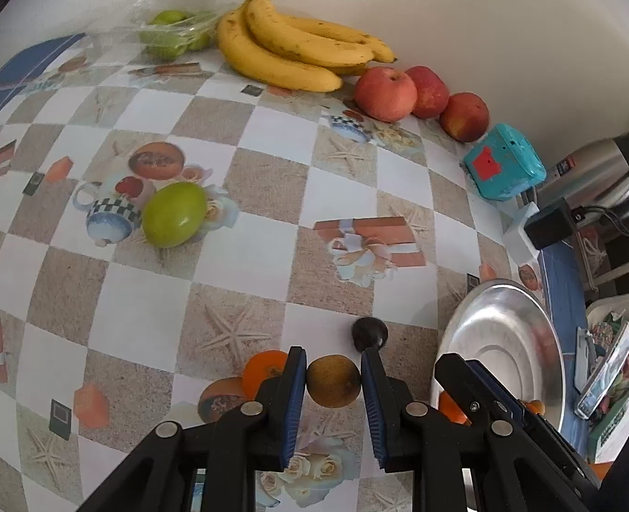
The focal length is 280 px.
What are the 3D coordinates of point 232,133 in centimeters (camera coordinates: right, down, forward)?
(-7.5, -11.1, 23.2)

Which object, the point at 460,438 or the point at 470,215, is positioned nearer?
the point at 460,438

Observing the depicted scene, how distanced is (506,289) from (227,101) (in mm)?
329

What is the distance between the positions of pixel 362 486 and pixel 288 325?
0.132 metres

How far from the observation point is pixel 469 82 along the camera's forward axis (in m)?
0.348

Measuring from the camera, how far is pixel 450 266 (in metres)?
0.252

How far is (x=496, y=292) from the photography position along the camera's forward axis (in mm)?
228

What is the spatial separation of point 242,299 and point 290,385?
0.106 metres

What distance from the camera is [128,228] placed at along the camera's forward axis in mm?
176

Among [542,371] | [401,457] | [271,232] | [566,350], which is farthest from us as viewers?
[566,350]

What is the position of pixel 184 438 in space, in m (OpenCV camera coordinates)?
(-0.039, 0.052, 0.064)

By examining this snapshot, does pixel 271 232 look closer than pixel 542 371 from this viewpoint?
Yes

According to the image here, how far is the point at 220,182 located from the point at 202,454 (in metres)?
0.194

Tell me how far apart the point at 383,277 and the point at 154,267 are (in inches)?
6.83

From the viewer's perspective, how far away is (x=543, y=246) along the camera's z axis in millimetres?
270

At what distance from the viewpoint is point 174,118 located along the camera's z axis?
0.725ft

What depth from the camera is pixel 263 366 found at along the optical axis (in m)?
0.145

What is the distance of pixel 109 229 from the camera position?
0.170 metres

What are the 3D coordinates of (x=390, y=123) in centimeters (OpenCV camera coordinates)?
(9.2, -16.7, 31.7)

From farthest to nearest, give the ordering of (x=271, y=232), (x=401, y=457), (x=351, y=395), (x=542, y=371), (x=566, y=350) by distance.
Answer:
1. (x=566, y=350)
2. (x=542, y=371)
3. (x=271, y=232)
4. (x=351, y=395)
5. (x=401, y=457)

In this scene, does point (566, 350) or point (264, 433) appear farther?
point (566, 350)

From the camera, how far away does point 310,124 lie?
0.868 feet

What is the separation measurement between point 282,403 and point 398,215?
0.699 feet
